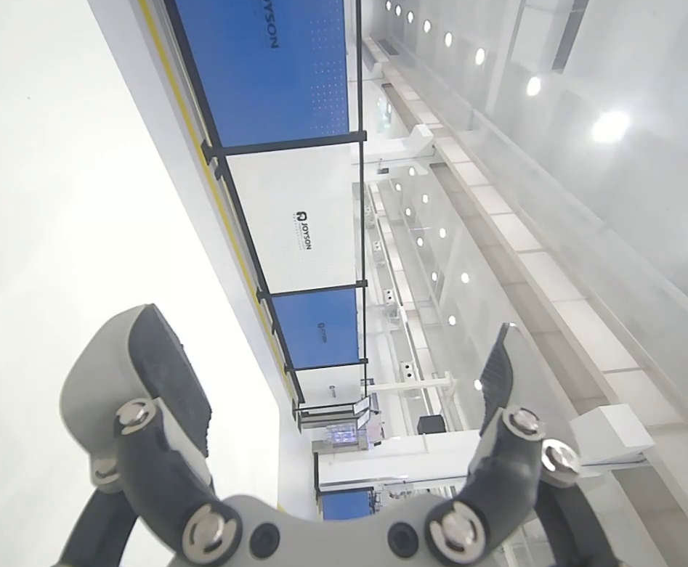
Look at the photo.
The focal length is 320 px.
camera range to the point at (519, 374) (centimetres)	9.6
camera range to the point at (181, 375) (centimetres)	9.9
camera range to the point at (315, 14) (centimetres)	143.9
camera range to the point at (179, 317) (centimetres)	40.6
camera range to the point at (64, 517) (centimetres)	22.1
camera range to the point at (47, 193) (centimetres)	22.7
